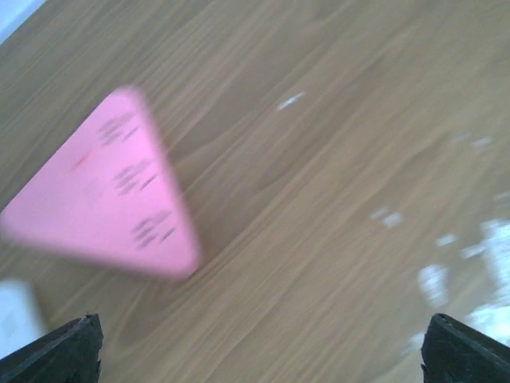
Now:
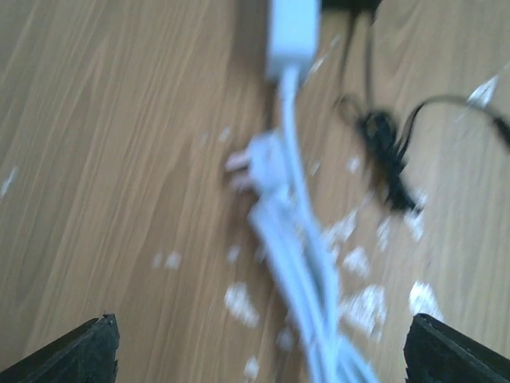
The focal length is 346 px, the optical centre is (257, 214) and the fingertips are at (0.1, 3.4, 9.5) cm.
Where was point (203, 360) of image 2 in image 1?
[379, 311]
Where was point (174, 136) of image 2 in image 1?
[436, 124]
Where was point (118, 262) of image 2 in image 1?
[346, 199]
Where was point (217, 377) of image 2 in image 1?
[385, 331]
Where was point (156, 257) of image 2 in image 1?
[380, 210]
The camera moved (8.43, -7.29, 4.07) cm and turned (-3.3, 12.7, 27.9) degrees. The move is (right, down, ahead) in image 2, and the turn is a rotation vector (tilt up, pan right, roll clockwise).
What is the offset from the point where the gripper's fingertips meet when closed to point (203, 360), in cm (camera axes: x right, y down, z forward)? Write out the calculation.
Same point in image 1: (379, 311)
Lens distortion: small
With the camera's turn undone = (379, 311) rotated by (3.3, -12.7, -27.9) degrees = (324, 240)
Shift in x = 324 - 203 = 121 px
Pixels from centre = 324 - 257 = 67 px
Depth = (focal length * move right - pixels from centre * move ahead) / shift = (346 * 8.43 - 67 * 4.07) / 121 = (2916.78 - 272.69) / 121 = 2644.09 / 121 = 21.9 cm
Right of the camera = (x - centre x) * depth / focal length = (203 - 257) * 21.9 / 346 = -3.4 cm
Down from the camera = (y - centre y) * depth / focal length = (360 - 214) * 21.9 / 346 = 9.2 cm
Offset = (right, down, depth) - fingertips = (-3.4, 9.2, 21.9) - (0.1, 3.4, 9.5) = (-3.5, 5.8, 12.4) cm
Between the fingers? no
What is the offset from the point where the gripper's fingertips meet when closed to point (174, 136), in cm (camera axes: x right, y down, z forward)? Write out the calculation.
Same point in image 1: (436, 124)
Lens distortion: small
With the camera's turn undone = (436, 124) rotated by (3.3, -12.7, -27.9) degrees = (290, 57)
Shift in x = 290 - 174 = 116 px
Pixels from centre = 290 - 257 = 33 px
Depth = (focal length * move right - pixels from centre * move ahead) / shift = (346 * 8.43 - 33 * 4.07) / 116 = (2916.78 - 134.31) / 116 = 2782.47 / 116 = 24.0 cm
Right of the camera = (x - centre x) * depth / focal length = (174 - 257) * 24.0 / 346 = -5.8 cm
Down from the camera = (y - centre y) * depth / focal length = (136 - 214) * 24.0 / 346 = -5.4 cm
Offset = (right, down, depth) - fingertips = (-5.8, -5.4, 24.0) - (0.1, 3.4, 9.5) = (-5.9, -8.8, 14.5) cm
Between the fingers? no
